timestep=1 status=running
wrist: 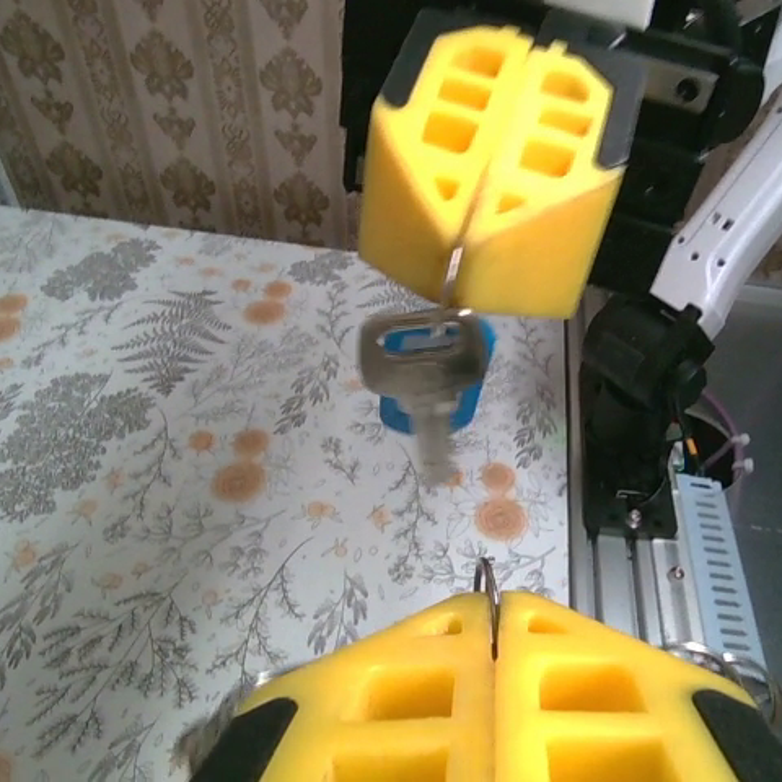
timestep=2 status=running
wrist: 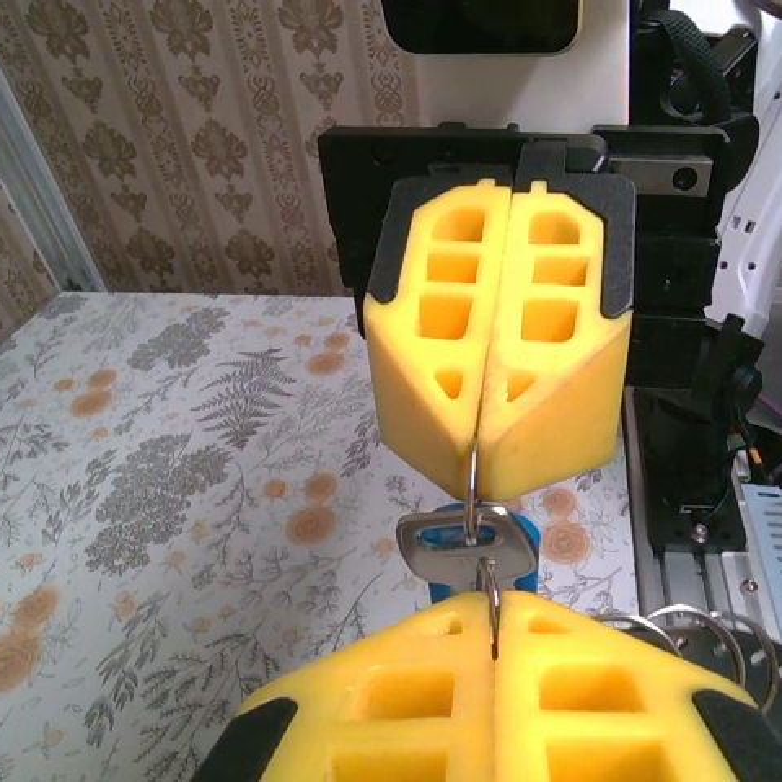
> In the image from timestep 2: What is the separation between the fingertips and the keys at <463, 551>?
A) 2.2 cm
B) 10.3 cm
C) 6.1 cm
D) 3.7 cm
A
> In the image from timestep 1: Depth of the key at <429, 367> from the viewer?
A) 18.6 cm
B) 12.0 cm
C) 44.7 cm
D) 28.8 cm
B
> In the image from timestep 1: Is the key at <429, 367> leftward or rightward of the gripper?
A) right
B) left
B
